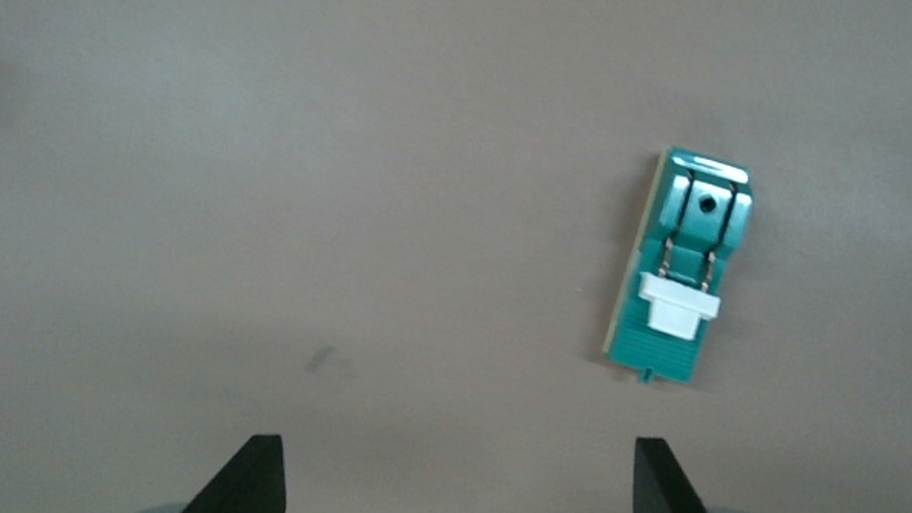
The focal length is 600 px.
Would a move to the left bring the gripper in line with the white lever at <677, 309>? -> No
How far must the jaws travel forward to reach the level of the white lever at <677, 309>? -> 13.2 centimeters
